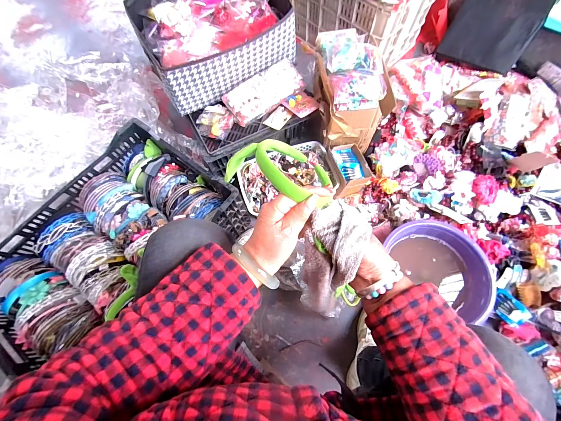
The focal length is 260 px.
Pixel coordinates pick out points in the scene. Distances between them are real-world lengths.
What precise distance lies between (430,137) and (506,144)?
228mm

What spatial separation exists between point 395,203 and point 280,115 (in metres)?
0.463

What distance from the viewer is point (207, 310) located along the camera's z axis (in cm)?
27.3

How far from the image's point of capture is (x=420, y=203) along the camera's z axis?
0.820 metres

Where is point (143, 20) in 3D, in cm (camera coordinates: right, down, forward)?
(-39.6, -55.0, 75.1)

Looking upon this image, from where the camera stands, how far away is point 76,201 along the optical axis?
0.725 m

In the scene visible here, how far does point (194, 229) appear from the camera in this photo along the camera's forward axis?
14.03 inches

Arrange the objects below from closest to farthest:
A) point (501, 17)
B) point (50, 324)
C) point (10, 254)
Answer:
point (50, 324) < point (10, 254) < point (501, 17)

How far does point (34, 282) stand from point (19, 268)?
86mm

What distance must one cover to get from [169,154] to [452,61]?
119.2 centimetres

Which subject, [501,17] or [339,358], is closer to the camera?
[339,358]

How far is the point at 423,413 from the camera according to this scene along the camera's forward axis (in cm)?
26.0

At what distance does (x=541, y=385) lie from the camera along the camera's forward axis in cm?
29.2

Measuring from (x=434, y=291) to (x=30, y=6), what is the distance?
215.9cm

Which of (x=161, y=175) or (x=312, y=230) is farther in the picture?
(x=161, y=175)

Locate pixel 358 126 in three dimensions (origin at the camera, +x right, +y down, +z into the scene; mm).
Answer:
(226, -242, 752)

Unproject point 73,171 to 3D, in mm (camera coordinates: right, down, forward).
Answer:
(-608, -114, 765)

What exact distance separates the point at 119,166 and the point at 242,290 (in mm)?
695

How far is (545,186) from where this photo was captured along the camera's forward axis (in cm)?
87.6

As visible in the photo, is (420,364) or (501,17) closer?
(420,364)

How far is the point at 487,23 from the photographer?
974 millimetres

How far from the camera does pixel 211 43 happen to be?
0.684 meters

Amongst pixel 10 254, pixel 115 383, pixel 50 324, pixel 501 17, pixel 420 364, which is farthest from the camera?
pixel 501 17
